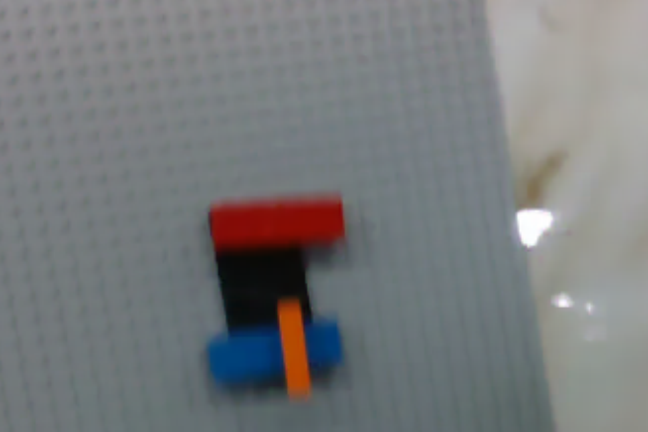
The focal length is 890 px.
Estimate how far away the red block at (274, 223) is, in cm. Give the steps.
True size ≈ 4.9 cm
Edges: (210, 227), (343, 219)
Size in pixels = √((343 - 210)² + (227 - 219)²) = 133 px
Distance from the camera = focal length × true size / size in pixels = 890 × 4.9 / 133 = 32.8 cm
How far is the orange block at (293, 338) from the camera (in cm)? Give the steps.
True size ≈ 3.7 cm
Edges: (288, 299), (301, 399)
Size in pixels = √((301 - 288)² + (399 - 299)²) = 101 px
Distance from the camera = focal length × true size / size in pixels = 890 × 3.7 / 101 = 32.6 cm
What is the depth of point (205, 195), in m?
0.333
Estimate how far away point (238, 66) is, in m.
0.336
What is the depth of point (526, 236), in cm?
34.8
